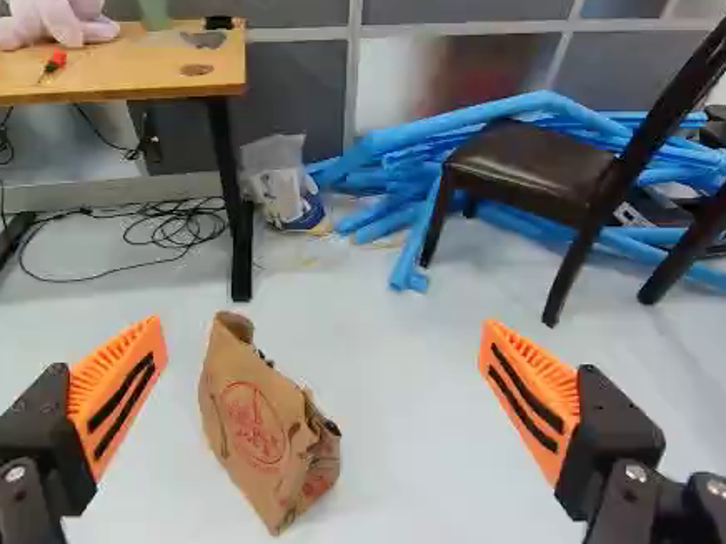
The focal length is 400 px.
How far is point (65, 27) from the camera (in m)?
0.971
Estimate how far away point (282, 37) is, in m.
1.363
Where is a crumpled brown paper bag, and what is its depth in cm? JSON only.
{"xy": [253, 421], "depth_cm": 81.2}
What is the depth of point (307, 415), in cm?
70.8
